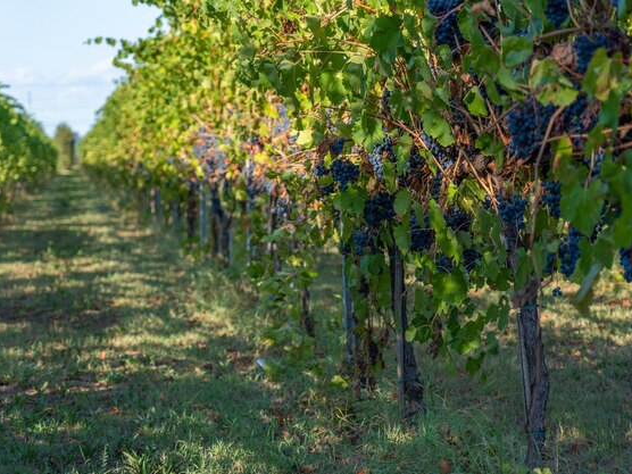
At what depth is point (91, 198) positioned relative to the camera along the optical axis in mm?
39969

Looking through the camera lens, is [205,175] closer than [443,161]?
No

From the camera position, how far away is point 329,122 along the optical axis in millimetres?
5008

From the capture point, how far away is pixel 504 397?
665 centimetres

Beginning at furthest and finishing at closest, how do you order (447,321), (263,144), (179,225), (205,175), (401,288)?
(179,225)
(205,175)
(263,144)
(401,288)
(447,321)

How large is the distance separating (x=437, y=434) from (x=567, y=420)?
1383 millimetres

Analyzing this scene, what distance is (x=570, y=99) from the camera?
9.28 feet

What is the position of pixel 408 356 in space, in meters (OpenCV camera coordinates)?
(0.67, 0.86, 5.67)

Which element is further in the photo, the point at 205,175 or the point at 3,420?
the point at 205,175

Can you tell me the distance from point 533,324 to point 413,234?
3.03ft

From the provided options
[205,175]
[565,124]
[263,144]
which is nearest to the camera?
[565,124]

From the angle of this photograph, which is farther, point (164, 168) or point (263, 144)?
point (164, 168)

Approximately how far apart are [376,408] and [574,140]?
10.7 feet

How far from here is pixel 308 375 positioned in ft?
23.8

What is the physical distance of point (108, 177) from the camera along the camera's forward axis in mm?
36031

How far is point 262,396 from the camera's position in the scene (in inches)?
272

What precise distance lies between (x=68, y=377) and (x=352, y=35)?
14.7 ft

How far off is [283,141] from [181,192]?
25.1ft

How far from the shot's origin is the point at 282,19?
6.33 meters

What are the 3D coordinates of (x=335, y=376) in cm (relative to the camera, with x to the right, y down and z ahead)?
(16, 111, 625)

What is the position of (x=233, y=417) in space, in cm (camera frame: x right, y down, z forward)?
(-65, 143, 625)

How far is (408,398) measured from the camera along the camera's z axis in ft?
18.7

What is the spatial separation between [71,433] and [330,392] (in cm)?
207
